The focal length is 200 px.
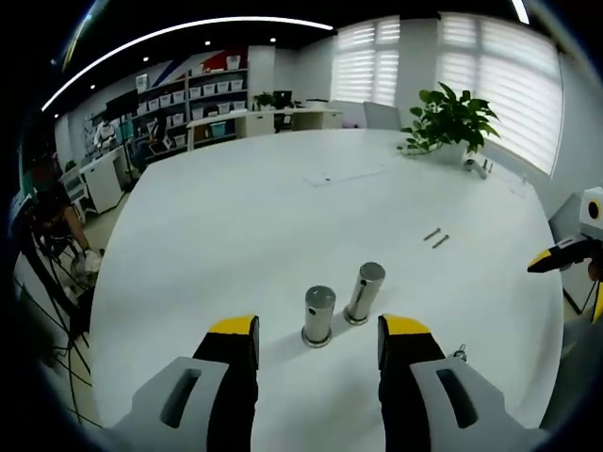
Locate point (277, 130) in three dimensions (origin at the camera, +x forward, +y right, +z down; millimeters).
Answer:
(3344, -702, -1865)

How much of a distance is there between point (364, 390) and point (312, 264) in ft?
0.489

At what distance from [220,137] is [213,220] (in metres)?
4.555

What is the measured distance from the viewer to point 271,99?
2.570m

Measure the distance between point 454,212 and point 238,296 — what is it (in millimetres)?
423

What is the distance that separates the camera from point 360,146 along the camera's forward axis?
712 mm

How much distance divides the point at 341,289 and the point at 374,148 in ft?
2.199

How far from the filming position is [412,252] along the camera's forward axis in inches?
9.86

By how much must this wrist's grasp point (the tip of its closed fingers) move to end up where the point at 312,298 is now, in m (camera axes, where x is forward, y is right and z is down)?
(0.004, -0.005, -0.016)

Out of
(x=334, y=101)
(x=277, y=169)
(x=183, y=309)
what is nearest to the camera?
(x=183, y=309)

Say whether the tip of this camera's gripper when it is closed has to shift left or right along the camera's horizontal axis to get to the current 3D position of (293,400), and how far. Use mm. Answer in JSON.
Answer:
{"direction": "left", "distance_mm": 20}

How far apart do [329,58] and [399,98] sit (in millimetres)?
2043

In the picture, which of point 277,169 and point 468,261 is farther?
point 277,169

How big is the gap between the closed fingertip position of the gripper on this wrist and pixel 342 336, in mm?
61

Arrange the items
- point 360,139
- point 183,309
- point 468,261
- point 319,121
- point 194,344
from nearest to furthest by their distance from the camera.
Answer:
point 194,344 < point 183,309 < point 468,261 < point 360,139 < point 319,121

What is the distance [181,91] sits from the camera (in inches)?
114.37

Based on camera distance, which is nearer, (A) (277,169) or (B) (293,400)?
(B) (293,400)

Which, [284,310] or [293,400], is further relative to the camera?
[284,310]

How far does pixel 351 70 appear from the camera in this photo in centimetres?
273.5

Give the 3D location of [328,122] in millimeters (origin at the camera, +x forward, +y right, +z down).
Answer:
(2753, 204, -1656)

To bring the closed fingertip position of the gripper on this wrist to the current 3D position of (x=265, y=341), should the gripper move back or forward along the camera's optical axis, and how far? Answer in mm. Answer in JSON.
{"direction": "forward", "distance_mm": 37}

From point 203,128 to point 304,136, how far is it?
13.536 ft

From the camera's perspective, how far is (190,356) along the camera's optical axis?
5.00 inches

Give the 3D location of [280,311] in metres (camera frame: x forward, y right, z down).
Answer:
(0.179, -0.033, 0.078)

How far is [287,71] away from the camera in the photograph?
12.877 feet

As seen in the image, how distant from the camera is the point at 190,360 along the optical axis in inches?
2.16

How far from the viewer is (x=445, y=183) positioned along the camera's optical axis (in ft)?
1.595
